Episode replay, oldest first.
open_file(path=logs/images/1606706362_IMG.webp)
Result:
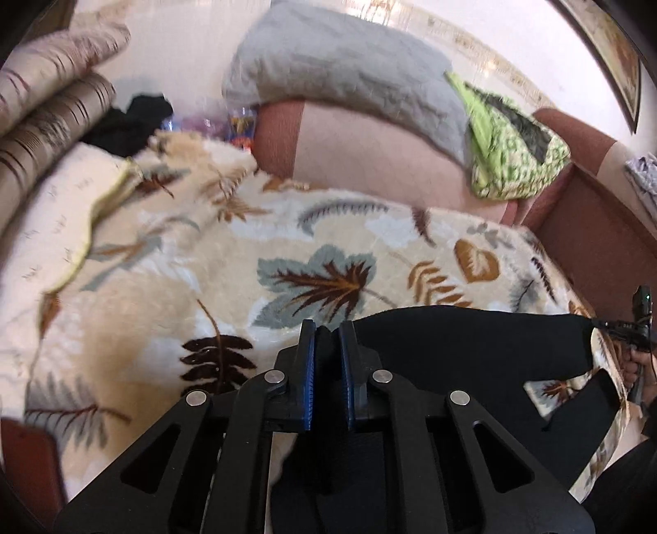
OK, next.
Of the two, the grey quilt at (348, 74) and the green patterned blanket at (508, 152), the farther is the green patterned blanket.
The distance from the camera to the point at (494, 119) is 45.7 cm.
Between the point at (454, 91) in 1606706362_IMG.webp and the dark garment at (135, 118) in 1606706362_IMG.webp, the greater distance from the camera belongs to the point at (454, 91) in 1606706362_IMG.webp.
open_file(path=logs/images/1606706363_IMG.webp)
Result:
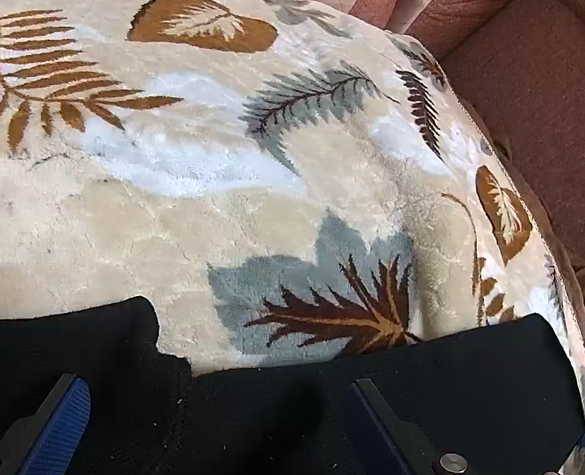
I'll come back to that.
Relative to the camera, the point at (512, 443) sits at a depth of 18.4 cm.
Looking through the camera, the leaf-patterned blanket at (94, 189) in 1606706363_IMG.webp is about 15.3 cm away.
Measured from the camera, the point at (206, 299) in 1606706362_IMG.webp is 21.5 cm away.
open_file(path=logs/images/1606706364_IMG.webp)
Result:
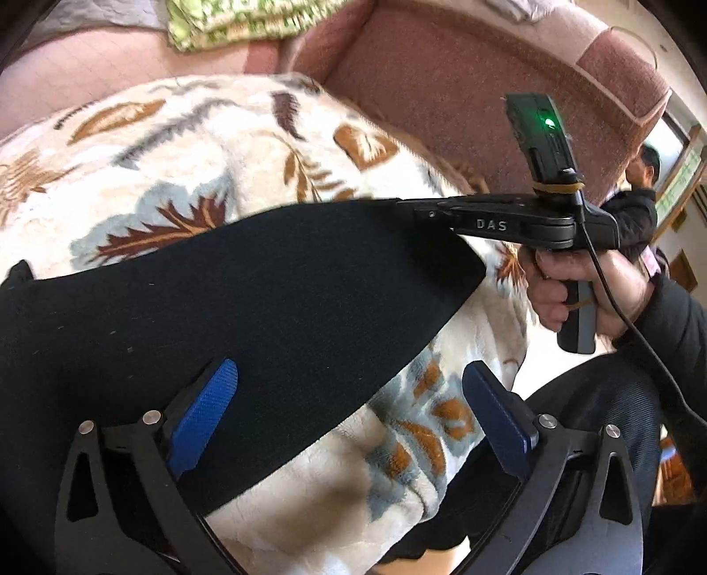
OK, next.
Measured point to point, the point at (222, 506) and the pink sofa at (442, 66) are 69.9 cm apart.
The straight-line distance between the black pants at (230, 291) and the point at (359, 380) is 8.0 cm.
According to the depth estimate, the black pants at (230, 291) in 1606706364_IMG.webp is 12.8 cm from the camera.
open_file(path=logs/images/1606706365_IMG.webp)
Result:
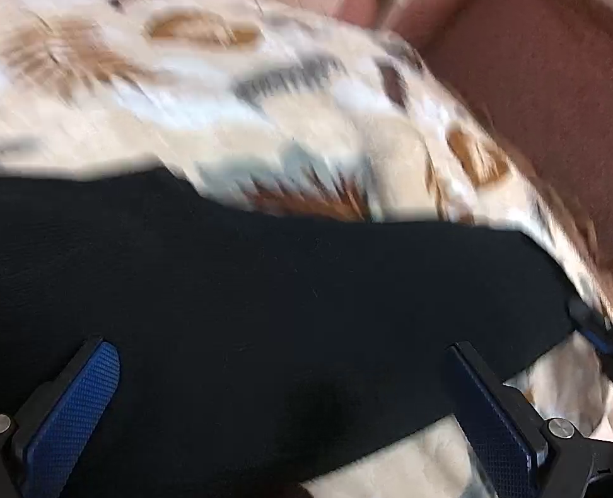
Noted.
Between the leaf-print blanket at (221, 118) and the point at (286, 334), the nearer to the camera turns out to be the point at (286, 334).
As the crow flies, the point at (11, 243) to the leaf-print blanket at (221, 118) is 17.8 cm.
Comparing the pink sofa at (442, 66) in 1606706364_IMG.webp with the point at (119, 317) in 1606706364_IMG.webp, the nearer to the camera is the point at (119, 317) in 1606706364_IMG.webp.
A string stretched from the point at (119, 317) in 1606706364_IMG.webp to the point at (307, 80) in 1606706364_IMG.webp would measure 66.9 cm.
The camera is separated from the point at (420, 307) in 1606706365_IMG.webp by 20.3 cm.
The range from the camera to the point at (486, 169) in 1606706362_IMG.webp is 50.0 cm.
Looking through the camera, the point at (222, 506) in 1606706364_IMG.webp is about 7.6 cm away.
